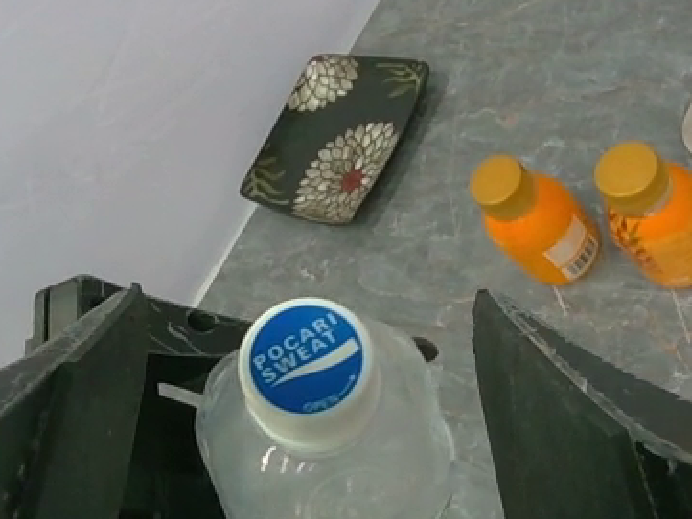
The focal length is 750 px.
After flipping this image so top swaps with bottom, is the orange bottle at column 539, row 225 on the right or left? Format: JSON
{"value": "right"}

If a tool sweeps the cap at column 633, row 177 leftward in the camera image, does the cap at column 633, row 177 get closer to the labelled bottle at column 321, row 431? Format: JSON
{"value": "yes"}

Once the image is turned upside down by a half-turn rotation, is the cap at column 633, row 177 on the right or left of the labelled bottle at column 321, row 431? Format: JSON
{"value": "left"}

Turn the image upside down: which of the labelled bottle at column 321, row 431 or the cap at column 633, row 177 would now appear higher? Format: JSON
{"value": "the labelled bottle"}

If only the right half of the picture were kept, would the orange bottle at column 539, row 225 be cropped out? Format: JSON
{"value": "no"}

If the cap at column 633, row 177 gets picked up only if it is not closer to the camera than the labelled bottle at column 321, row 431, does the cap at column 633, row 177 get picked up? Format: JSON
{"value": "yes"}

